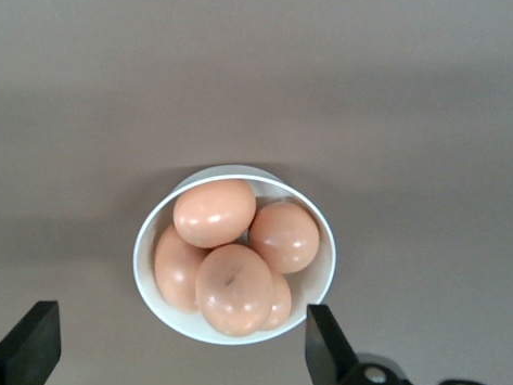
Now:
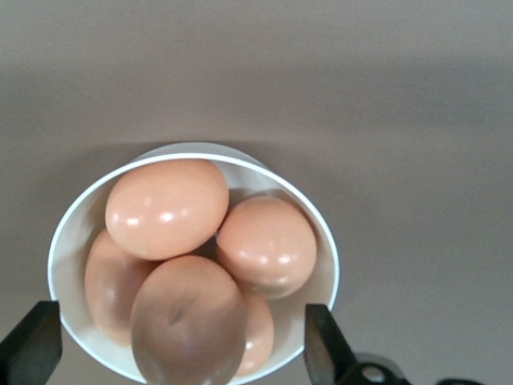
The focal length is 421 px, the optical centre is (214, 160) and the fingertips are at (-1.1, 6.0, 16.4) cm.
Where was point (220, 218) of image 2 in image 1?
[251, 217]
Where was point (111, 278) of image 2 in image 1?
[175, 263]
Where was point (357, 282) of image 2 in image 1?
[352, 263]
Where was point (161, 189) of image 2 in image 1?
[210, 199]
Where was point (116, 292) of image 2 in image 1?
[180, 272]
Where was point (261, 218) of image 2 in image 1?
[280, 217]
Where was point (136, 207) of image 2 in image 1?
[194, 212]
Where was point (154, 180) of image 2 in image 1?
[205, 194]
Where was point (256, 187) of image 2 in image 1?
[274, 195]
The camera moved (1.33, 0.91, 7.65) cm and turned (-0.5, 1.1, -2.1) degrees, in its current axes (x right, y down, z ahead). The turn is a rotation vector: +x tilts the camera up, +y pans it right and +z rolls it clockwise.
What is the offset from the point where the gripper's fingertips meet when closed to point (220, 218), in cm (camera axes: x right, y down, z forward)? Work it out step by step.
Same point in image 1: (251, 217)
Lens distortion: small
Without the rotation = (251, 217) rotated by (0.5, -1.1, 2.1) degrees = (241, 214)
Parallax in x = 241 - 220 = 21 px
Pixels from centre = 241 - 214 = 27 px
Depth = (focal length * move right - pixels from centre * move ahead) / parallax = (421 * 1.33 - 27 * 7.65) / 21 = (559.93 - 206.55) / 21 = 353.38 / 21 = 16.8 cm
Right of the camera = (x - centre x) * depth / focal length = (220 - 214) * 16.8 / 421 = 0.2 cm
Down from the camera = (y - centre y) * depth / focal length = (218 - 160) * 16.8 / 421 = 2.3 cm
From the fingertips = (right, down, depth) - fingertips = (0.2, 2.3, 16.8) - (-1.1, 6.0, 16.4) = (1.3, -3.7, 0.4) cm
Would the fingertips close on that exact spot? no
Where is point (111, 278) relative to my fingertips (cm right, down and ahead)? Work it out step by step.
Same point in image 1: (175, 263)
Lens distortion: small
Without the rotation = (175, 263) rotated by (0.5, -1.1, 2.1) degrees = (163, 258)
Parallax in x = 163 - 111 = 52 px
Pixels from centre = 163 - 214 = -51 px
Depth = (focal length * move right - pixels from centre * move ahead) / parallax = (421 * 1.33 - (-51) * 7.65) / 52 = (559.93 - (-390.15)) / 52 = 950.08 / 52 = 18.3 cm
Right of the camera = (x - centre x) * depth / focal length = (111 - 214) * 18.3 / 421 = -4.5 cm
Down from the camera = (y - centre y) * depth / focal length = (278 - 160) * 18.3 / 421 = 5.1 cm
From the fingertips = (right, down, depth) - fingertips = (-4.5, 5.1, 18.3) - (-1.1, 6.0, 16.4) = (-3.4, -0.9, 1.9) cm
Would the fingertips close on that exact spot? no
